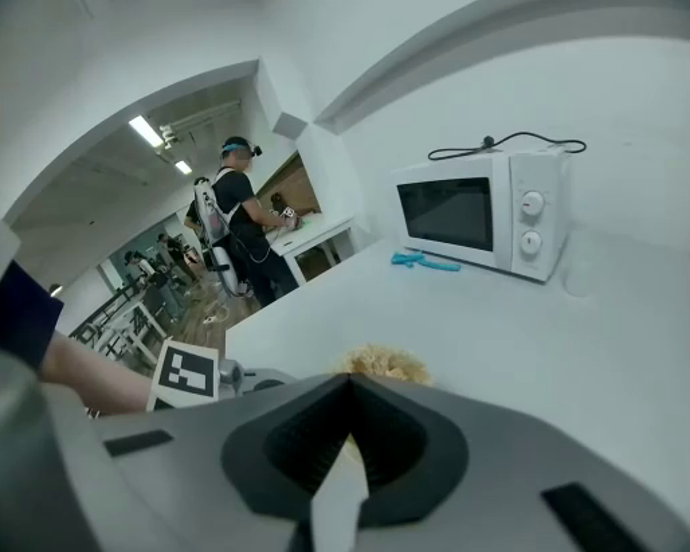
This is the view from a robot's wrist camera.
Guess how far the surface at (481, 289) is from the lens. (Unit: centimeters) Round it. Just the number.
38

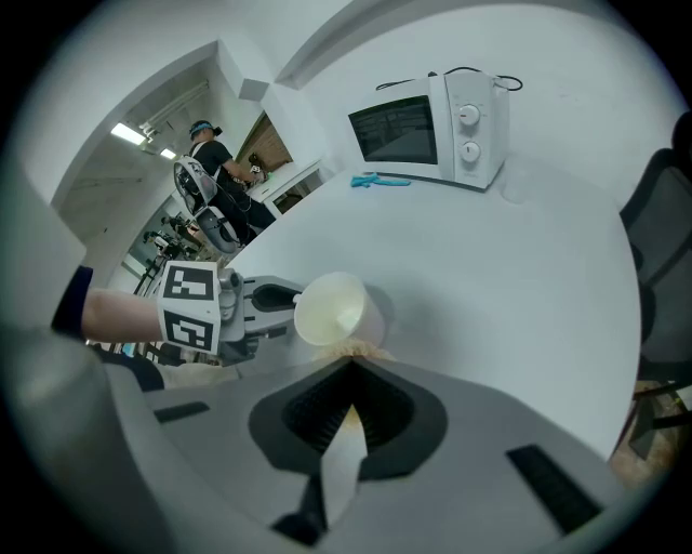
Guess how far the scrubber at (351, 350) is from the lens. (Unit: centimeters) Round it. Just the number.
12

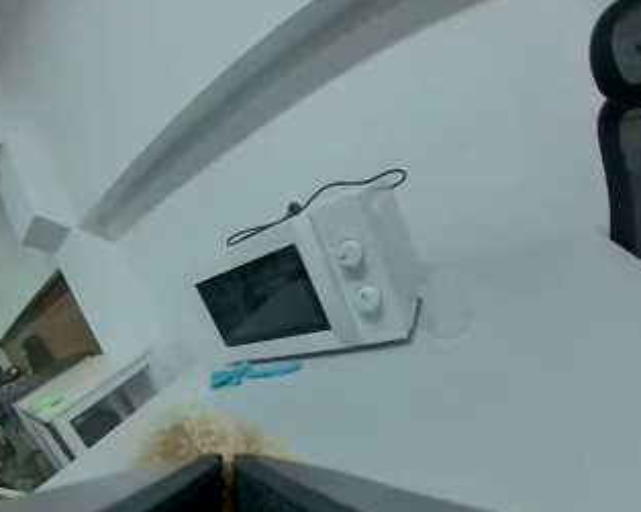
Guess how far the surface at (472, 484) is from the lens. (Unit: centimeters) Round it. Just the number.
22

